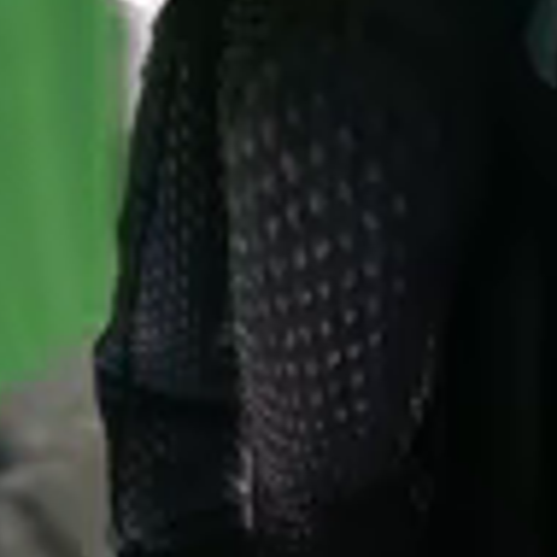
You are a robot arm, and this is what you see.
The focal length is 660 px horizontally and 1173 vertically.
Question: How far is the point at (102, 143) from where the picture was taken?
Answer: 1.49 metres

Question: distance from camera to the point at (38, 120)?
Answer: 1.38 metres

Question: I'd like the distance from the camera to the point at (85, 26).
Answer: 1.40 metres

